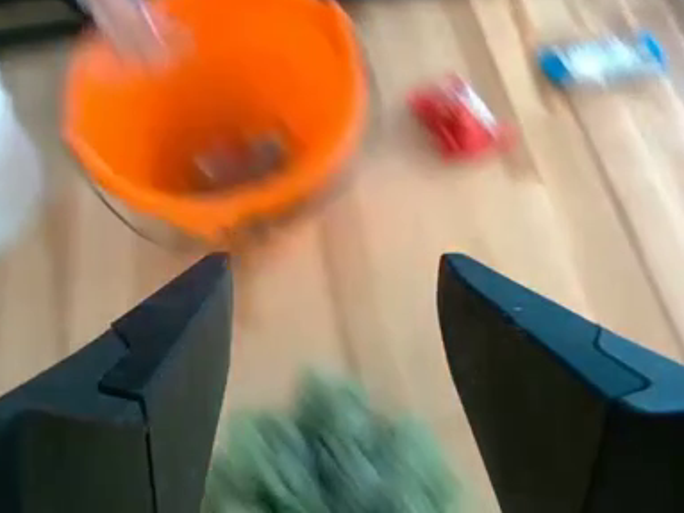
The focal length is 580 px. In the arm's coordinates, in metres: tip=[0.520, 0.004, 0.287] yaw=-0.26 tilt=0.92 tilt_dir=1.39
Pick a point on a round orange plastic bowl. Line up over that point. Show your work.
Round orange plastic bowl: pixel (265, 75)
Where the gripper would land: (357, 435)
Offset right in the image ≈ -0.051 m
Offset up in the image ≈ 0.240 m
Image right, in the arm's axes = (cos(yaw), sin(yaw)) = (cos(-0.26), sin(-0.26)) = (0.966, -0.257)
Image up, in the arm's axes = (-sin(yaw), cos(yaw)) = (0.257, 0.966)
Move = offset right * image right + offset up * image up = -0.051 * (0.966, -0.257) + 0.240 * (0.257, 0.966) = (0.012, 0.245) m
New position = tip + move = (0.520, 0.004) + (0.012, 0.245) = (0.532, 0.249) m
Length of the move = sqrt(0.012^2 + 0.245^2) = 0.245 m
Lined up before moving (within 0.02 m)? 0.245 >= 0.02, so no
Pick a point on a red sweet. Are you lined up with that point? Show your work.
Red sweet: pixel (467, 131)
Where the gripper would land: (357, 435)
Offset right in the image ≈ 0.092 m
Offset up in the image ≈ 0.219 m
Image right, in the arm's axes = (cos(yaw), sin(yaw)) = (cos(-0.26), sin(-0.26)) = (0.966, -0.257)
Image up, in the arm's axes = (-sin(yaw), cos(yaw)) = (0.257, 0.966)
Move = offset right * image right + offset up * image up = 0.092 * (0.966, -0.257) + 0.219 * (0.257, 0.966) = (0.145, 0.188) m
New position = tip + move = (0.520, 0.004) + (0.145, 0.188) = (0.665, 0.192) m
Length of the move = sqrt(0.145^2 + 0.188^2) = 0.237 m
Lined up (within 0.02 m)? 0.237 >= 0.02, so no
